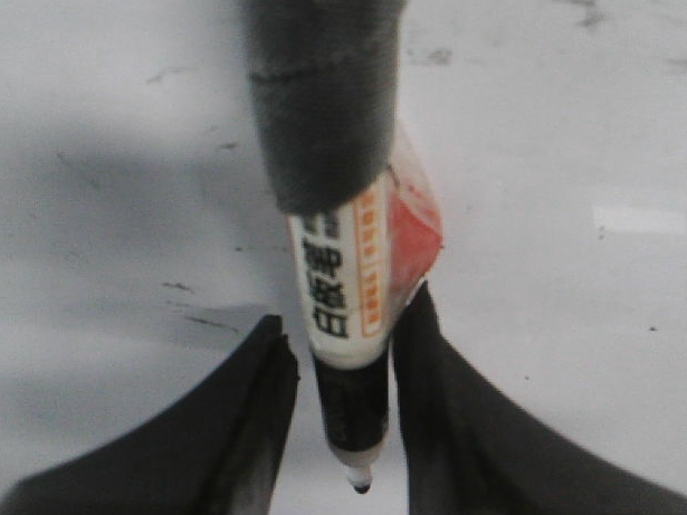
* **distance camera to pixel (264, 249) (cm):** 12.2
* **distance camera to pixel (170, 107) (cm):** 10.0
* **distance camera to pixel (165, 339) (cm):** 14.9
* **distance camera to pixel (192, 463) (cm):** 6.2
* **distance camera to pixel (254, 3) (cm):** 6.5
